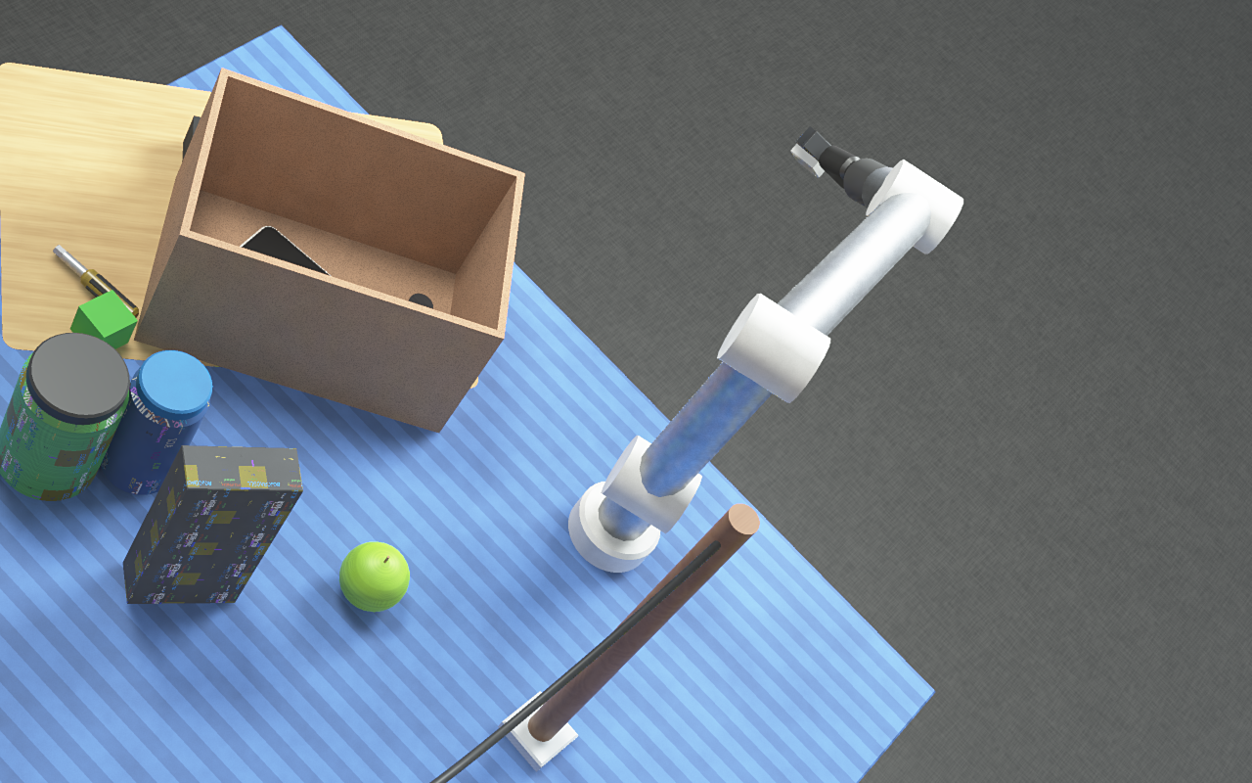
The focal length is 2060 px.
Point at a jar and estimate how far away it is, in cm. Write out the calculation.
Pixel: (157, 421)
Endpoints: (126, 407), (191, 440)
Apparent size = sqrt((191 - 126)**2 + (440 - 407)**2) = 73 px
Actual size ~ 6.0 cm
Depth = focal length * actual size / apparent size = 2060 * 6.0 / 73 = 169.3 cm
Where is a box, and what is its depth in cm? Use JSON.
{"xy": [211, 524], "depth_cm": 166.2}
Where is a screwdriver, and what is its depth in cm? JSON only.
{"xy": [93, 279], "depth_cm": 189.2}
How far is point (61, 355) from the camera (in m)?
1.690
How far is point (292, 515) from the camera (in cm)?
187.1
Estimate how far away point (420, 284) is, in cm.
206.9
